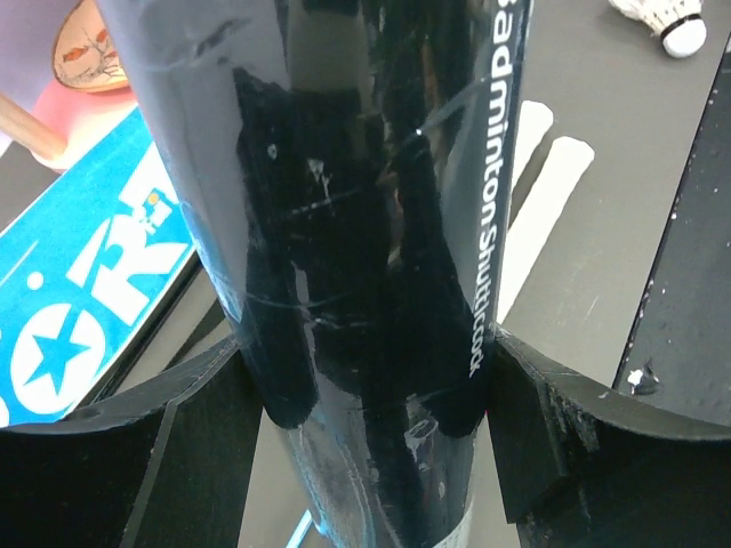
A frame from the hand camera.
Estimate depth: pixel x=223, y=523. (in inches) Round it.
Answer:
4 in
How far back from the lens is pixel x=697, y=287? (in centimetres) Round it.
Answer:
29 cm
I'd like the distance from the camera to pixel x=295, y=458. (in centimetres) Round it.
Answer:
13 cm
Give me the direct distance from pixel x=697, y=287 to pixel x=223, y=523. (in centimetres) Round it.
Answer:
31 cm
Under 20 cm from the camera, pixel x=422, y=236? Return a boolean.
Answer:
true
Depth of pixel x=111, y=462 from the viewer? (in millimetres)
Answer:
60 mm
